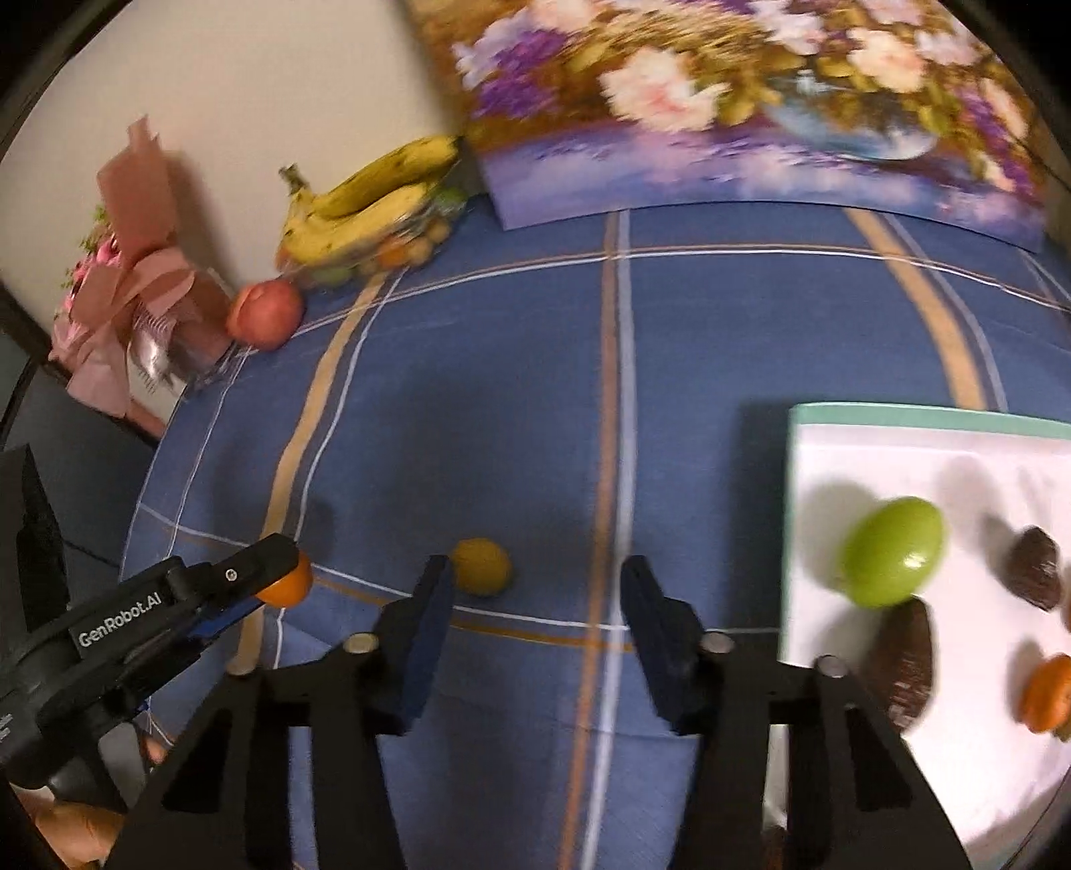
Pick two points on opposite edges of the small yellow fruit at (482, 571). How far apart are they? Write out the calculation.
Physical size ≈ 2.6 cm
Opposite edges: (475, 538), (489, 597)
Size in pixels = √((489 − 475)² + (597 − 538)²) = 61 px
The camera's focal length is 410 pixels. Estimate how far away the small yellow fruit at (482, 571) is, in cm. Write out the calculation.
Distance = focal length × physical size / size in pixels = 410 × 2.6 / 61 = 17.5 cm
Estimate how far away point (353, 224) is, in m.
0.30
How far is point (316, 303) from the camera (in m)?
0.38
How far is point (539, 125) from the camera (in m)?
0.23
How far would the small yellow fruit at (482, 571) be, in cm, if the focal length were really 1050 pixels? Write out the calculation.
Distance = focal length × physical size / size in pixels = 1050 × 2.6 / 61 = 44.8 cm
